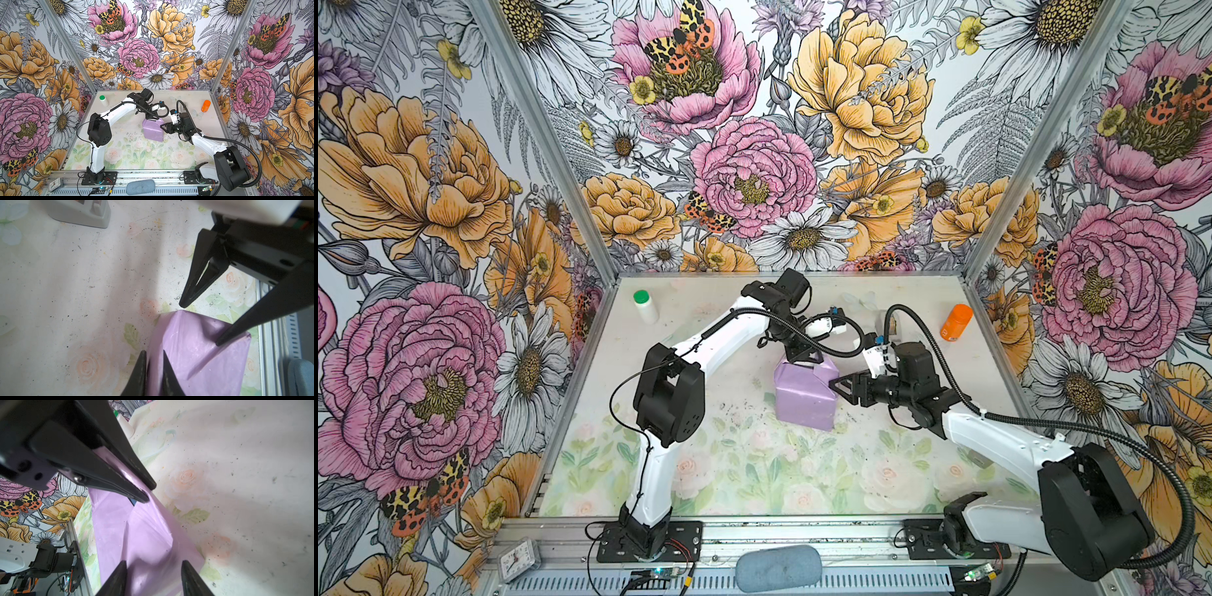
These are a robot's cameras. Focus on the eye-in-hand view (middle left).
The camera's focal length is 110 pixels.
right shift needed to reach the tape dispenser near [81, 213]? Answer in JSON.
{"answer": false}
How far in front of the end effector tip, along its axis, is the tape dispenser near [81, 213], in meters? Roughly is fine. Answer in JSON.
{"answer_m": 0.20}
